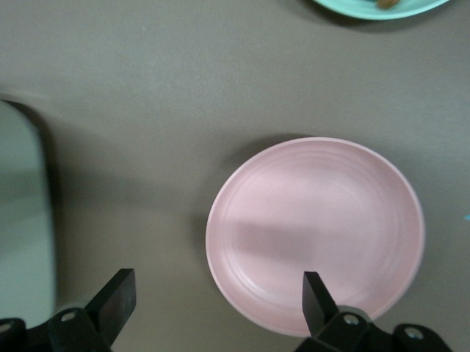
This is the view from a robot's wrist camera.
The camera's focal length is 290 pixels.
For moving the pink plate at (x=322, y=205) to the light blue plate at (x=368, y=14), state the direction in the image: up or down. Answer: up
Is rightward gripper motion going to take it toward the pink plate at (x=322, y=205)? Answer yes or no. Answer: yes
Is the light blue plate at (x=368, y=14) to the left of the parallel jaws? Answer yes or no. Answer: no
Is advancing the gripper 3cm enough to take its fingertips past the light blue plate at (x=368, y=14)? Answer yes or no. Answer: no
